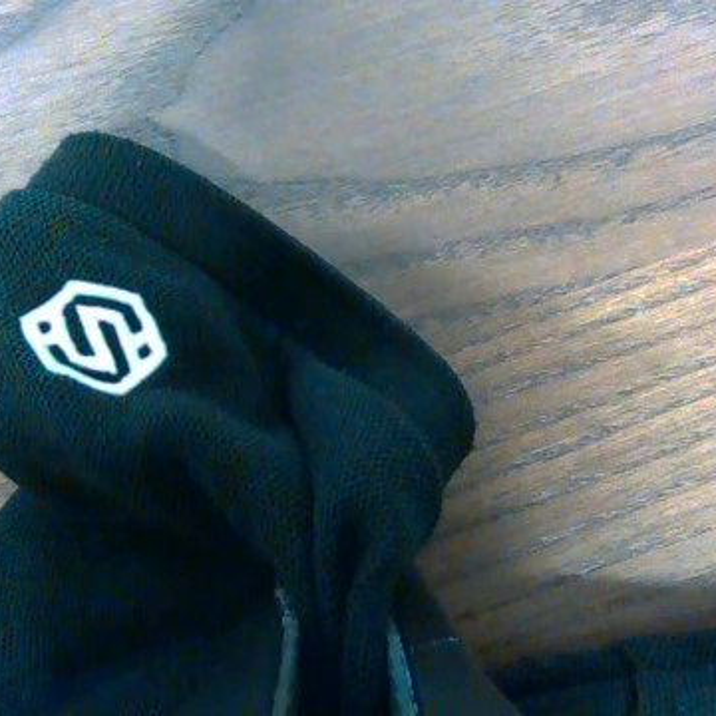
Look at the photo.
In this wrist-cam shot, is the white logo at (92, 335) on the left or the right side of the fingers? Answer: left
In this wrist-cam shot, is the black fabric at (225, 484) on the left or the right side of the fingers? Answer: left
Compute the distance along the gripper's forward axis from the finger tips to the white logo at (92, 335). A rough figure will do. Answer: around 2 cm
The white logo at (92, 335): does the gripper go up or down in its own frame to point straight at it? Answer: up
